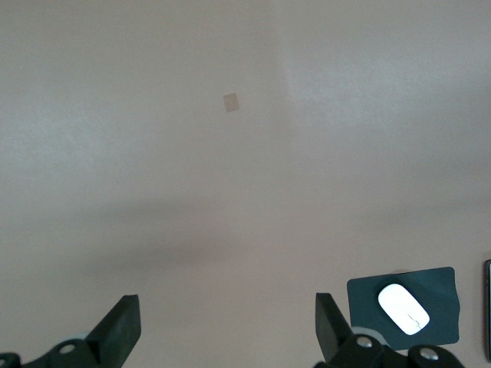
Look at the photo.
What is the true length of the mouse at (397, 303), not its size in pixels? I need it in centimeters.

Maybe 10.7 centimeters.

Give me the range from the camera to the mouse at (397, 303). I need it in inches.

The depth is 21.8 inches.

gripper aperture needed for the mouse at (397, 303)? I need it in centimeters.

roughly 5.9 centimeters

